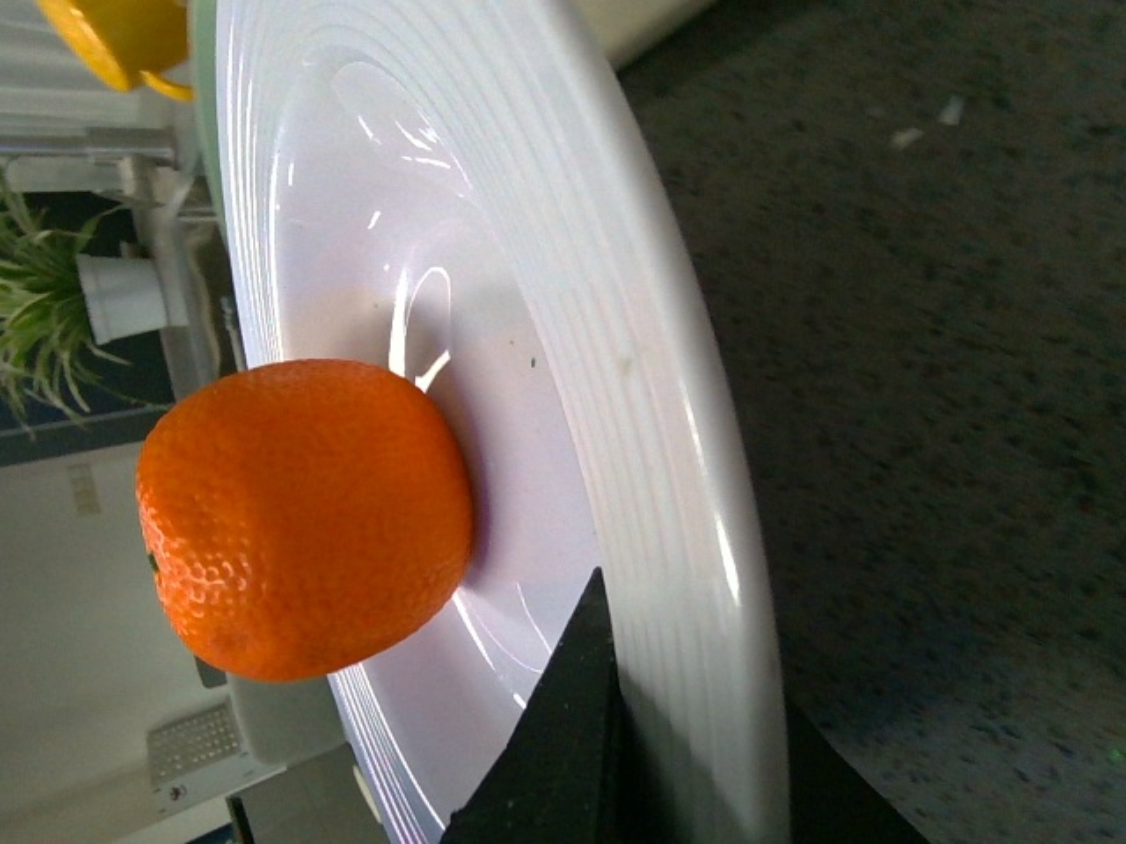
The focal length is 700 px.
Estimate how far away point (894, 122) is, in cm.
12.3
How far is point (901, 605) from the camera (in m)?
0.141
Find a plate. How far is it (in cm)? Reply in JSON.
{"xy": [451, 218], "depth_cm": 13.3}
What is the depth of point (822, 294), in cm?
14.1
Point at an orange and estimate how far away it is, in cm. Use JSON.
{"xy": [307, 502], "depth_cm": 12.8}
